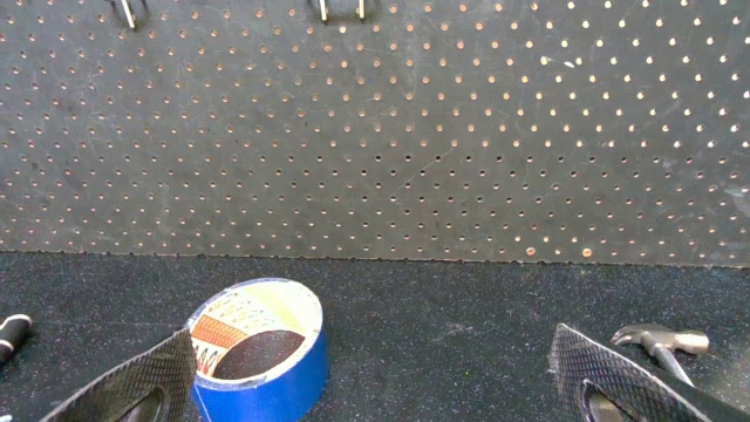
Q1. left or right for the tape roll at pixel (256,326)
Answer in a sentence.
A1. The lateral correction needed for the tape roll at pixel (256,326) is to the left.

Q2. how far is the hammer at pixel (660,340) away from the gripper tips
Round it. Answer in a sentence.
A2. The distance from the fingertips to the hammer at pixel (660,340) is 26 centimetres.

Q3. if the hand moves 10 centimetres straight ahead, does it still fall short of the pegboard at pixel (511,129)
A3. yes

Q4. sideways offset the pegboard at pixel (511,129) vs gripper
Round it. Answer in a sentence.
A4. The left-right offset of the pegboard at pixel (511,129) with respect to the end effector is 11 centimetres right.

Q5. The tape roll at pixel (256,326): still ahead of the fingertips after they advance 34 centimetres in the direction they face?
A5. no

